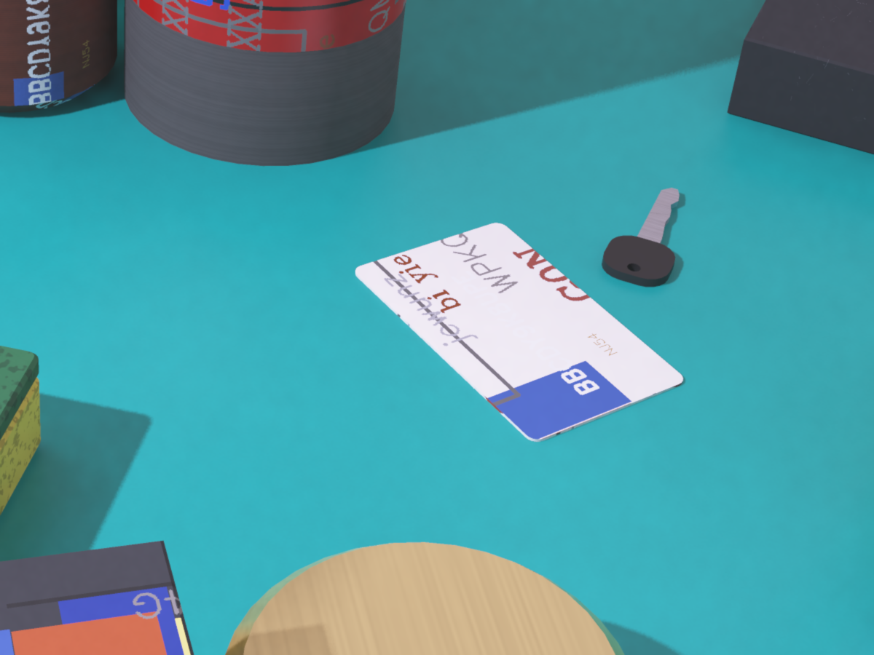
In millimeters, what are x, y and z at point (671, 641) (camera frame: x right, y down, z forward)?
(55, 73, 441)

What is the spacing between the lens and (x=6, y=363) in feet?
1.48

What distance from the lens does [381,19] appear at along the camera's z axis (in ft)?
1.88

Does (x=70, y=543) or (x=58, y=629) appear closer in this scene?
(x=58, y=629)

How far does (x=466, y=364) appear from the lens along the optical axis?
1.685 feet

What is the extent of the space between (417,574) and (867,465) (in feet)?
0.51

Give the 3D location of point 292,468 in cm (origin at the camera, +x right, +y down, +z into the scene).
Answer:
(-3.6, 3.5, 47.4)

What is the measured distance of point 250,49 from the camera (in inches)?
21.96

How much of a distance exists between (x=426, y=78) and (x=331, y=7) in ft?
0.28

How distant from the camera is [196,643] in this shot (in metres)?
0.42

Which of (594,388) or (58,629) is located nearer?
(58,629)

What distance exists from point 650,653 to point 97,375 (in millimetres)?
162

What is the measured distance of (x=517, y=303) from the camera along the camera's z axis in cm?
53.9

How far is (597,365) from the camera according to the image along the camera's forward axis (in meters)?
0.52

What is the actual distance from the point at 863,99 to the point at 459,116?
13.2 cm

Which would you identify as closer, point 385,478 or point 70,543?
point 70,543

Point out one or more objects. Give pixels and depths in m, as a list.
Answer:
- key (644, 248): 0.564 m

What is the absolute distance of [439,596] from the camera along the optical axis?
39.5 centimetres
